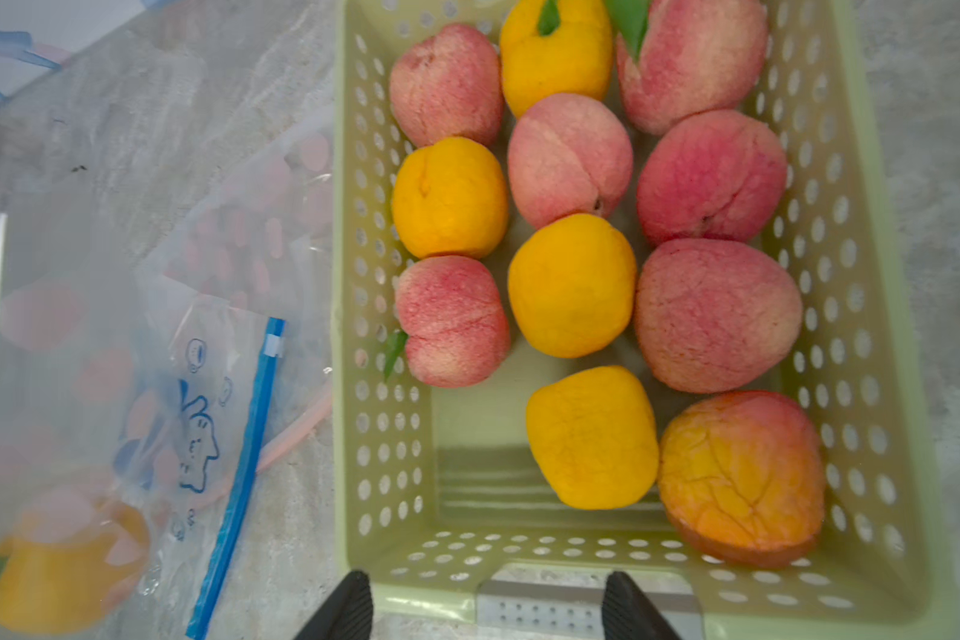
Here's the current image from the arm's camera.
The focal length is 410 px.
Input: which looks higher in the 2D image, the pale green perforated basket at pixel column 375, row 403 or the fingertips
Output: The pale green perforated basket at pixel column 375, row 403.
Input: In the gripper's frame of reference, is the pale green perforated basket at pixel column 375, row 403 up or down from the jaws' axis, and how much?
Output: Down: 0.024m.
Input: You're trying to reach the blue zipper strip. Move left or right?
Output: Left.
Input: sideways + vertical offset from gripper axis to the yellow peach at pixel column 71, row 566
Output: Left: 0.199m and down: 0.079m.
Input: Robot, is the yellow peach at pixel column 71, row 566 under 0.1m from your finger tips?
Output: Nope.
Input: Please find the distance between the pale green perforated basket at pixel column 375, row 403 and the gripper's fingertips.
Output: 0.135m.
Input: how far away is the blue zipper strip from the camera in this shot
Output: 0.303m.
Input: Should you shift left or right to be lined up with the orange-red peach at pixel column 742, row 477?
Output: Right.
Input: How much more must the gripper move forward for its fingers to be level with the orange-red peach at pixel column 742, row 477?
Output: 0.058m.
